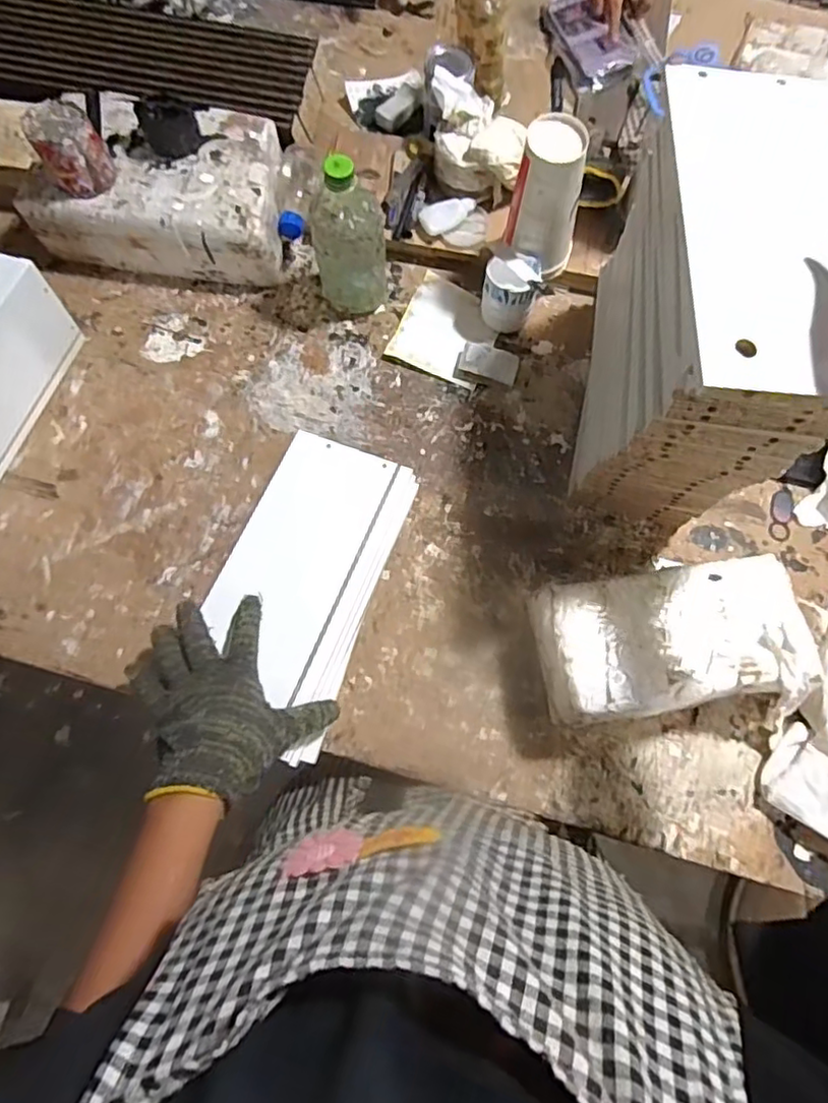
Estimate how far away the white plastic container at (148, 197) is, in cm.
78.3
